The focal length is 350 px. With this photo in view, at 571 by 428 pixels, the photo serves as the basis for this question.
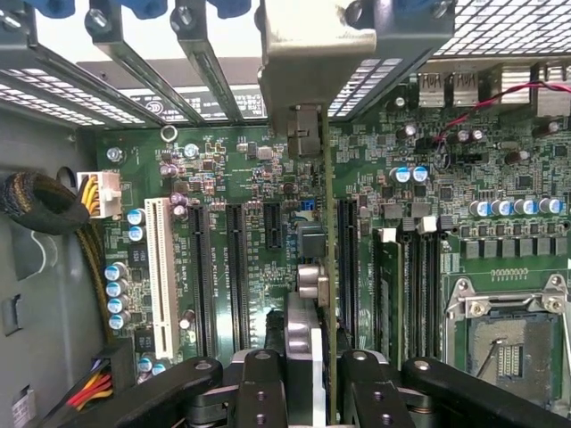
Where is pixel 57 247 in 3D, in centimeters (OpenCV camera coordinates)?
(-10.8, 1.4, 16.6)

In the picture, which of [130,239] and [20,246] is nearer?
[20,246]

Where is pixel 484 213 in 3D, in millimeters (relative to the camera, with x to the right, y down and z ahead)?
(109, -2, 191)

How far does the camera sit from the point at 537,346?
8.05 inches

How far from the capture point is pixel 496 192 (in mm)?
198

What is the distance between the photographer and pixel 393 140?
0.195 m

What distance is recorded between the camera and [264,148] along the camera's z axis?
7.52 inches

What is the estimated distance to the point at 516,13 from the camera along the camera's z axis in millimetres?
116

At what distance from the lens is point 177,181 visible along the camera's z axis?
0.633 ft

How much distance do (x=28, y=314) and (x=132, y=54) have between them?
119 mm

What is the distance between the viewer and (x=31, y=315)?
14.7 cm

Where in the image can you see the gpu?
(326,214)

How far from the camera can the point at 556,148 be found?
7.77 inches

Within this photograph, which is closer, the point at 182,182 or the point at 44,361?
the point at 44,361

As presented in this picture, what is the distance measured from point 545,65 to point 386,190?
0.093 meters

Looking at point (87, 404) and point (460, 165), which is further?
point (460, 165)

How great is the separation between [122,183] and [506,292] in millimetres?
227
